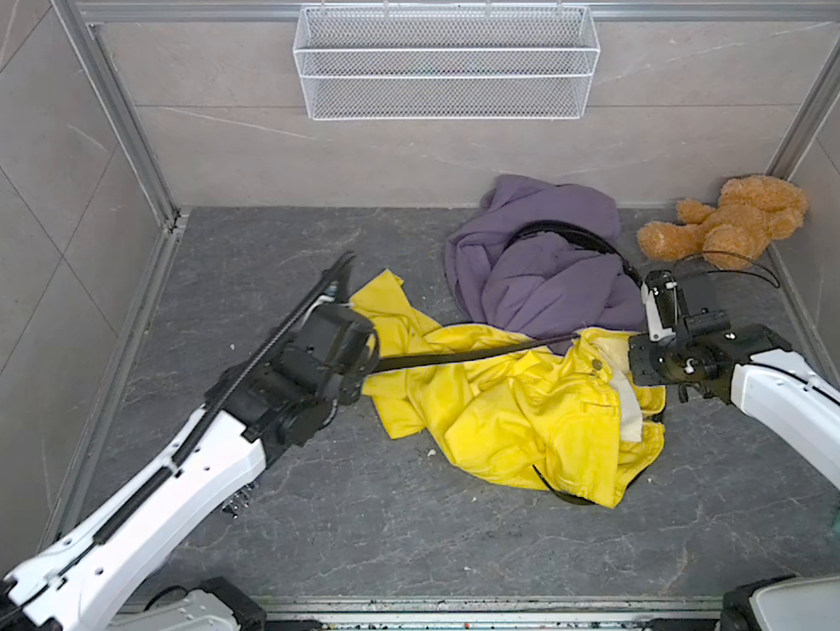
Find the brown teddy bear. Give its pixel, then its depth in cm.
(750, 214), 110.9 cm
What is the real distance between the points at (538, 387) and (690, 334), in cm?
30.1
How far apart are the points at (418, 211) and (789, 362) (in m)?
0.772
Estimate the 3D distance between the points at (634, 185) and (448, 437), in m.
0.666
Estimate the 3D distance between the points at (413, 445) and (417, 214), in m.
0.478
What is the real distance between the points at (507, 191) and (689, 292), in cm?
54.7
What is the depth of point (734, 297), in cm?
110.6
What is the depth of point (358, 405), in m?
0.963
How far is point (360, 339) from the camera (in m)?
0.602
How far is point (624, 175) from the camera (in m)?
1.217
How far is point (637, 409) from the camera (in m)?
0.862
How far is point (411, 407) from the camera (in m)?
0.927
